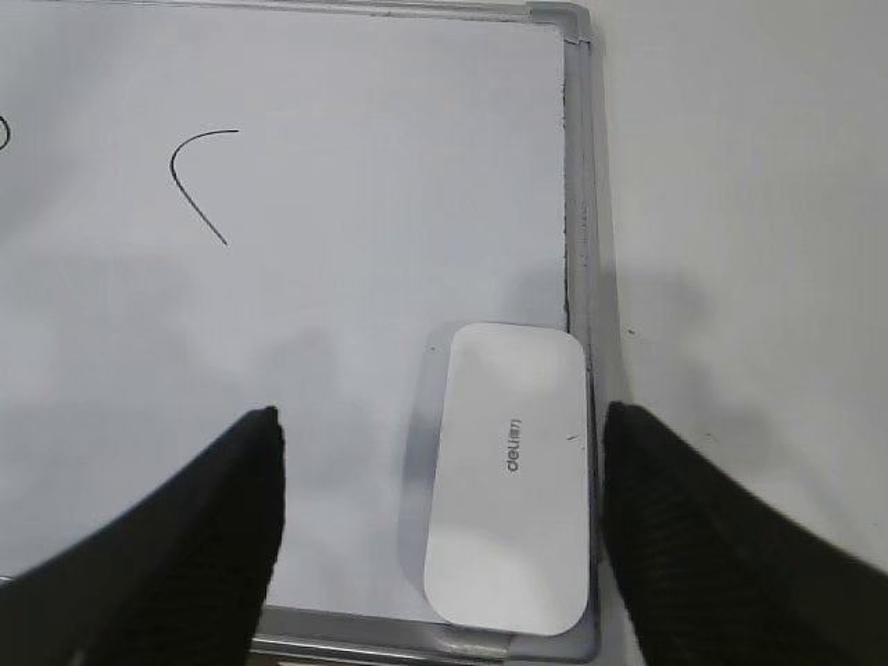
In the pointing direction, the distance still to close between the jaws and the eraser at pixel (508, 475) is 11.7 centimeters.
